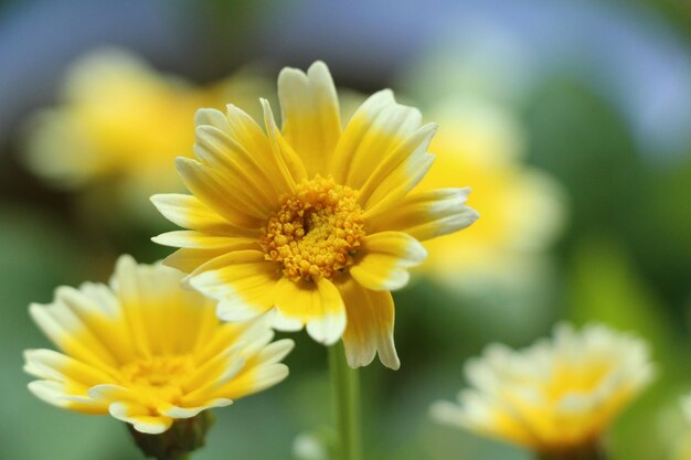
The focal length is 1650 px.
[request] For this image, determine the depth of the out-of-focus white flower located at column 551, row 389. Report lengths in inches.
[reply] 12.9
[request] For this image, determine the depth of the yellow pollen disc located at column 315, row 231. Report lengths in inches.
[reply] 10.1
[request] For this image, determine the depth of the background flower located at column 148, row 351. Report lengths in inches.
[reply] 11.1
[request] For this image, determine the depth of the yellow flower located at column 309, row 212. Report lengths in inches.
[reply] 10.2
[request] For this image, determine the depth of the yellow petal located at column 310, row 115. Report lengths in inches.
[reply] 10.4
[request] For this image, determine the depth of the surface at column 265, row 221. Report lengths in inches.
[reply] 10.2
